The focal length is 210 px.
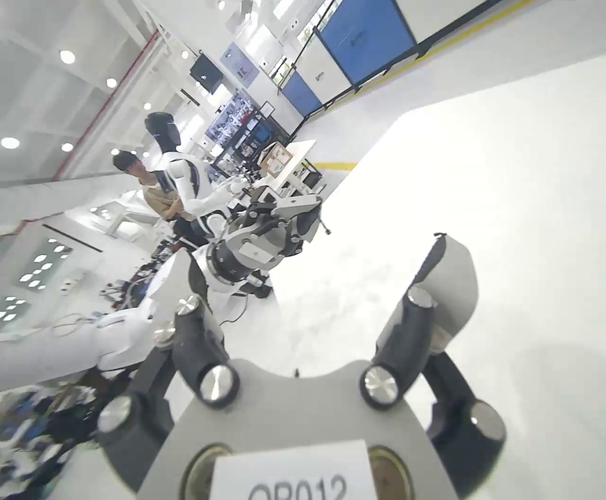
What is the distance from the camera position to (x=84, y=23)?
2868mm

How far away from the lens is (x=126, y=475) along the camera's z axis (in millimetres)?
52

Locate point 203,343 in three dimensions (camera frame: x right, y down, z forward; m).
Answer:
(-0.037, 0.035, 0.069)

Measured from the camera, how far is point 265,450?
0.045 m

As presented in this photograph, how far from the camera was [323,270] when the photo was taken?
437 millimetres

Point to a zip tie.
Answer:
(325, 227)

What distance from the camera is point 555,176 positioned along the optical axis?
0.736ft

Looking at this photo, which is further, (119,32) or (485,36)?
(119,32)

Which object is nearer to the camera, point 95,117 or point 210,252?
point 210,252

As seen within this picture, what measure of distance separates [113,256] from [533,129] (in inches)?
205.43

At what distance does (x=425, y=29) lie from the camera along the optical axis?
2.166m

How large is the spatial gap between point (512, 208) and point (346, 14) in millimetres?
3466

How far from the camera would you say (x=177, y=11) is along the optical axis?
10.297 ft

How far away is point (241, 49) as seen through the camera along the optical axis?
3639mm

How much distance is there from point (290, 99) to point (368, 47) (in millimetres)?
2125

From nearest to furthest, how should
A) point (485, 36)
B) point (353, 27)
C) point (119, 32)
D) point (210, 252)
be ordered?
1. point (210, 252)
2. point (485, 36)
3. point (353, 27)
4. point (119, 32)

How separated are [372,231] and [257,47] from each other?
4.996 metres

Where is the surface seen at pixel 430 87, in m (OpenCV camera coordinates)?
(0.986, -1.286, 1.834)
